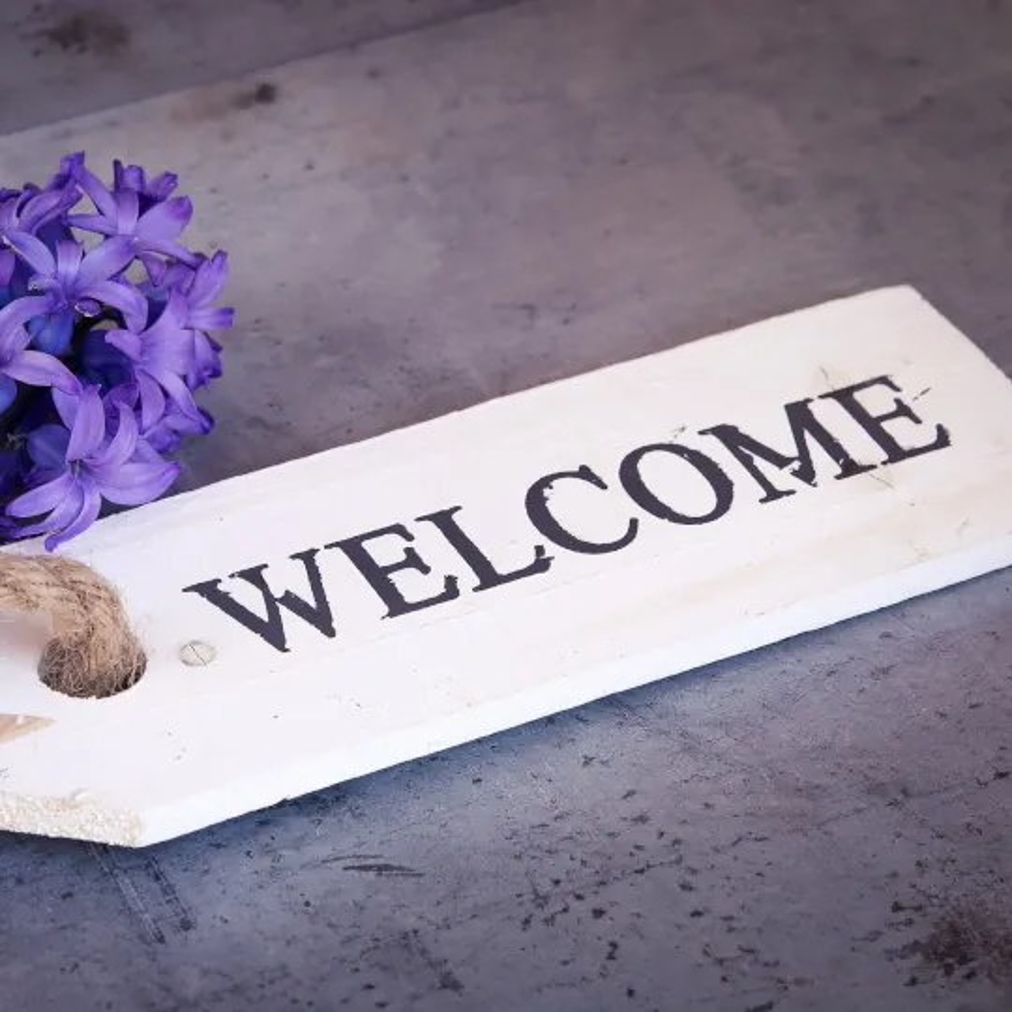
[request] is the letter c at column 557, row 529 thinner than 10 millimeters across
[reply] no
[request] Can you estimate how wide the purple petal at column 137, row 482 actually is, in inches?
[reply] approximately 0.3 inches
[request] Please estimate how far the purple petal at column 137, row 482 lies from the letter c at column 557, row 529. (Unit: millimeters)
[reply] approximately 90 millimeters
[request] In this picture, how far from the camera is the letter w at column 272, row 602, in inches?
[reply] approximately 20.3 inches
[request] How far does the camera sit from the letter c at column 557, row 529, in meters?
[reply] approximately 0.534 meters
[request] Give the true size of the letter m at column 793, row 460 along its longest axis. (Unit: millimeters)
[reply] approximately 39 millimeters
